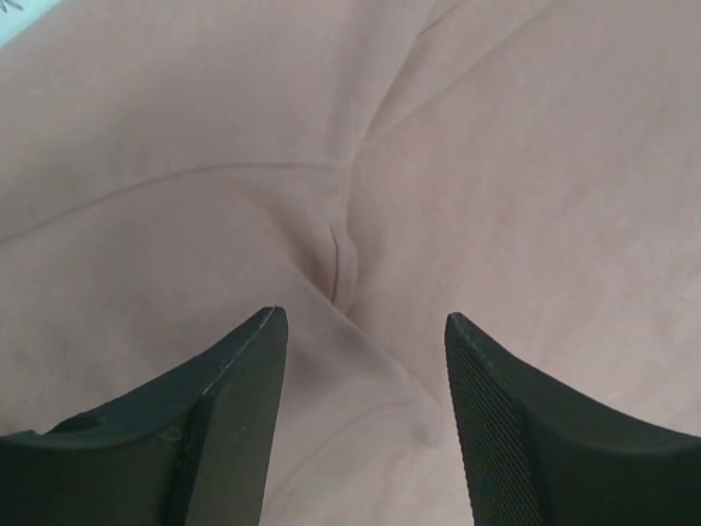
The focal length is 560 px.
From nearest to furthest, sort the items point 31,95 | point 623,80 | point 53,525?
point 53,525 → point 31,95 → point 623,80

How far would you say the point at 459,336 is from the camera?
120 mm

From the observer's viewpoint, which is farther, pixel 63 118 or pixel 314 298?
pixel 314 298

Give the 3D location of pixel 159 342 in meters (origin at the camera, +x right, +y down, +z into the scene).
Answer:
(-0.064, 0.027, 0.190)

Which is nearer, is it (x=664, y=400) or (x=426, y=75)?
(x=426, y=75)

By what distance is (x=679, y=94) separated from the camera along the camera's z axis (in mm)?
189

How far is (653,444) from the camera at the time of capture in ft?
0.21

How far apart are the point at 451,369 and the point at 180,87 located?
11.4cm

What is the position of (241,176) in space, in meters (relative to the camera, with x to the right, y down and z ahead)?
(-0.034, -0.027, 0.177)

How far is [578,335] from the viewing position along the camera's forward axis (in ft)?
0.69

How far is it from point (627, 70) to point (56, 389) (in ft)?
0.73

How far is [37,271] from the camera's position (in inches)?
7.00

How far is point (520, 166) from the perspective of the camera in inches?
7.42

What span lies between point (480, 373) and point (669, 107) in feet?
0.48

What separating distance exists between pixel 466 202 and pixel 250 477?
0.386 feet

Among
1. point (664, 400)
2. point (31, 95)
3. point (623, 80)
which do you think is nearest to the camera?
point (31, 95)

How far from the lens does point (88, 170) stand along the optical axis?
171 millimetres

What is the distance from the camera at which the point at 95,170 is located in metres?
0.17

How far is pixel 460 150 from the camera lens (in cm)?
18.4

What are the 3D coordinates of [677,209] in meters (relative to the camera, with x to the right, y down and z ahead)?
(0.122, -0.020, 0.202)

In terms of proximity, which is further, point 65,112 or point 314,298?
point 314,298

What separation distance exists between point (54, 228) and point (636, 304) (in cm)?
20.7

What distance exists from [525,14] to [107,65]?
0.13 m
